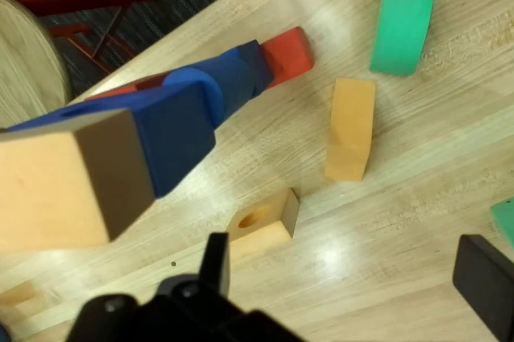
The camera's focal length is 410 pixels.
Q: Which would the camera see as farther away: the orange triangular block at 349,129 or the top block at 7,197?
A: The orange triangular block.
